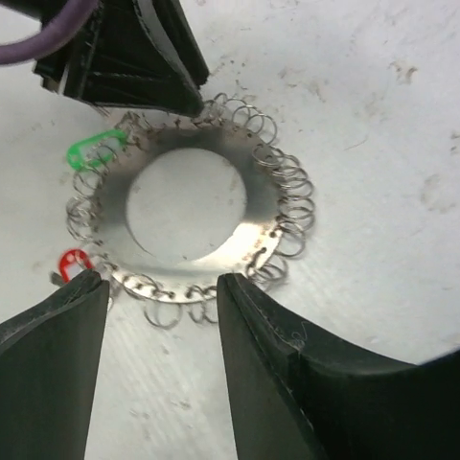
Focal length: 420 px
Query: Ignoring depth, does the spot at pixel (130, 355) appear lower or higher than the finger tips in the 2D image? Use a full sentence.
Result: In the 2D image, the spot at pixel (130, 355) appears lower than the finger tips.
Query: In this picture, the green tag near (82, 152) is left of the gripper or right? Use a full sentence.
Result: The green tag near (82, 152) is positioned to the gripper's left.
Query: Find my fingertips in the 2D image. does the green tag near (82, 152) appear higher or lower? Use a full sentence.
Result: In the 2D image, the green tag near (82, 152) appears higher than the fingertips.
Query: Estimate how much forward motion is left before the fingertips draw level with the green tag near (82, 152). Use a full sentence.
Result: Only counting the approach direction, the green tag near (82, 152) is forward of the fingertip plane by 0.177 m.
